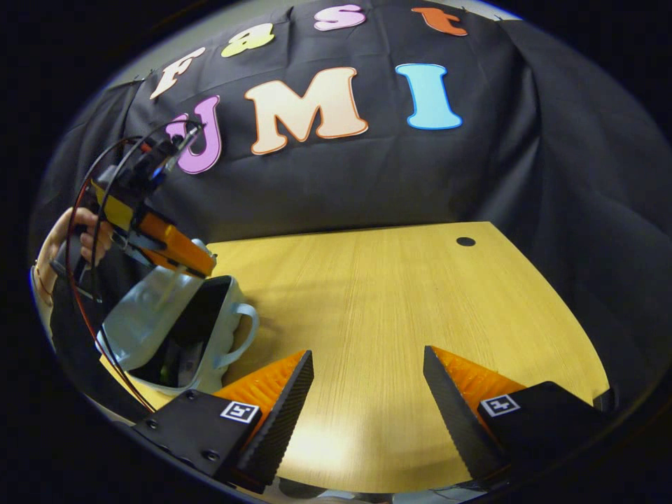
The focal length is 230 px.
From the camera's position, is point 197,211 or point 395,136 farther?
point 197,211

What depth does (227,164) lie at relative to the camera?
65.2 cm

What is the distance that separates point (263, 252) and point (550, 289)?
789 millimetres

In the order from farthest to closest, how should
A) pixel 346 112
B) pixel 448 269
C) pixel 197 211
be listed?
pixel 197 211, pixel 346 112, pixel 448 269

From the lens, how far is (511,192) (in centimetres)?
57.4

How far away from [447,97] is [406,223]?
50.3 centimetres

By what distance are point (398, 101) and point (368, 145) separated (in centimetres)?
18.8

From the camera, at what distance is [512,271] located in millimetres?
392

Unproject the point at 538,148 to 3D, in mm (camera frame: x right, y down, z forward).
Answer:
(675, -429, 452)

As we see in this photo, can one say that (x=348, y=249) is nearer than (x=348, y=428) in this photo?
No

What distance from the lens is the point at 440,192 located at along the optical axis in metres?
0.63

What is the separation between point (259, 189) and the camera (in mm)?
694

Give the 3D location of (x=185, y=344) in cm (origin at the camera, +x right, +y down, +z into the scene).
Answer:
(-32.4, 21.0, 35.4)

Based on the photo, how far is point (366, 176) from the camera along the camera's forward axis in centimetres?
64.0

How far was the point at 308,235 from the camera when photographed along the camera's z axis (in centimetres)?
76.4

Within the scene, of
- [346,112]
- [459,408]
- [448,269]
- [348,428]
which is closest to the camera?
[459,408]

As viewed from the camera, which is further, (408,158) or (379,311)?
(408,158)

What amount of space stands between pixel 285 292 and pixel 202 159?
61.4 centimetres

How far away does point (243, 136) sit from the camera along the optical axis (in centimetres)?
60.0

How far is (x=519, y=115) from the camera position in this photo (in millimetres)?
417

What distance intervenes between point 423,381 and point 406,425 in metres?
0.08

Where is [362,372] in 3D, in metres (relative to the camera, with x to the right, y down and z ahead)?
(0.034, 0.201, 0.286)

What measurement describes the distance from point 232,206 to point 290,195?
22.9cm
